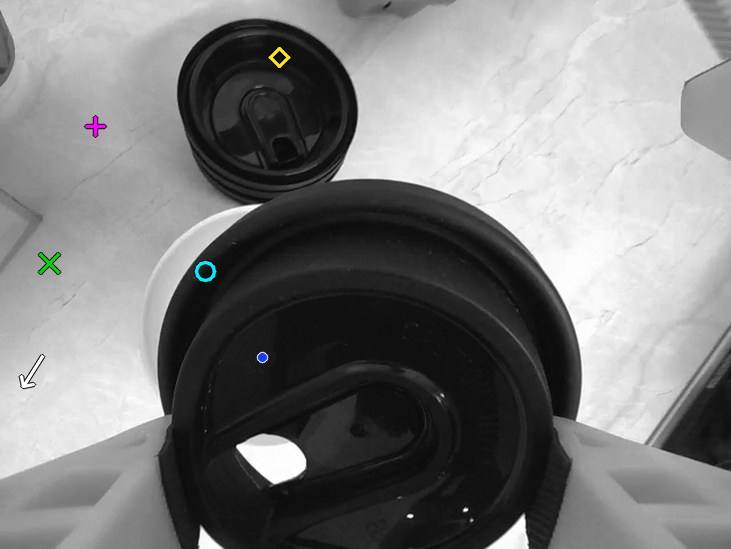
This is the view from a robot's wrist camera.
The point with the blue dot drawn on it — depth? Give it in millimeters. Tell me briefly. Roughly 82 millimeters from the viewpoint.
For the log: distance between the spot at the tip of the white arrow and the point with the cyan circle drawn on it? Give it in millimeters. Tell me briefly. approx 204 millimeters
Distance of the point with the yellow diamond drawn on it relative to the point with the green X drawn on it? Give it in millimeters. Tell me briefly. Close to 164 millimeters.
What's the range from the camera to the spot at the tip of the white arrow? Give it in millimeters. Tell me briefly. It's 225 millimeters away.
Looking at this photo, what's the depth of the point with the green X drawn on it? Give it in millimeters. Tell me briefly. Somewhere near 236 millimeters.
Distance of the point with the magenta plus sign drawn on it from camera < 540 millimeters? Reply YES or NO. YES
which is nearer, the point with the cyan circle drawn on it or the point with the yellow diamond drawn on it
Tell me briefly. The point with the cyan circle drawn on it is in front.
